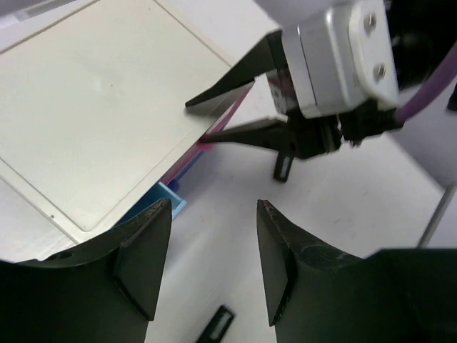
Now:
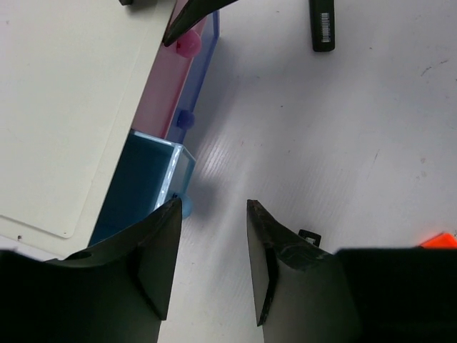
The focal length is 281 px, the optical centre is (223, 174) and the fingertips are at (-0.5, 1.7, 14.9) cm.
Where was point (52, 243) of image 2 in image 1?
[73, 230]
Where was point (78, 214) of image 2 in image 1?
[99, 217]
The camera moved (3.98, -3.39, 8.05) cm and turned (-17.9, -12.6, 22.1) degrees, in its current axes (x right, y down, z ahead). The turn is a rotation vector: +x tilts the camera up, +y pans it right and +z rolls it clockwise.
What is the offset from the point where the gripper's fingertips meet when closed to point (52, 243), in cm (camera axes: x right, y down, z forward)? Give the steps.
Match in image 1: (73, 230)
Lens distortion: small
With the camera's turn undone = (73, 230) rotated by (17.9, 12.6, -22.1) degrees = (160, 178)
Disparity in x = 160 - 52 = 108 px
Pixels from centre = 160 - 223 = -63 px
Depth = (focal length * move right - pixels from centre * move ahead) / disparity = (281 * 3.98 - (-63) * 8.05) / 108 = (1118.38 - (-507.15)) / 108 = 1625.53 / 108 = 15.1 cm
Right of the camera = (x - centre x) * depth / focal length = (52 - 223) * 15.1 / 281 = -9.2 cm
Down from the camera = (y - centre y) * depth / focal length = (243 - 174) * 15.1 / 281 = 3.7 cm
From the fingertips = (right, down, depth) - fingertips = (-9.2, 3.7, 15.1) - (-0.5, 1.7, 14.9) = (-8.7, 2.0, 0.2) cm
Between the fingers? no
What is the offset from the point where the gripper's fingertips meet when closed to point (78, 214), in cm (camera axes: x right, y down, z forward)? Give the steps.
Match in image 1: (99, 217)
Lens distortion: small
With the camera's turn undone = (99, 217) rotated by (17.9, 12.6, -22.1) degrees = (175, 159)
Disparity in x = 175 - 78 = 97 px
Pixels from centre = 175 - 223 = -48 px
Depth = (focal length * move right - pixels from centre * move ahead) / disparity = (281 * 3.98 - (-48) * 8.05) / 97 = (1118.38 - (-386.4)) / 97 = 1504.78 / 97 = 15.5 cm
Right of the camera = (x - centre x) * depth / focal length = (78 - 223) * 15.5 / 281 = -8.0 cm
Down from the camera = (y - centre y) * depth / focal length = (214 - 174) * 15.5 / 281 = 2.2 cm
From the fingertips = (right, down, depth) - fingertips = (-8.0, 2.2, 15.5) - (-0.5, 1.7, 14.9) = (-7.5, 0.5, 0.6) cm
Between the fingers? no
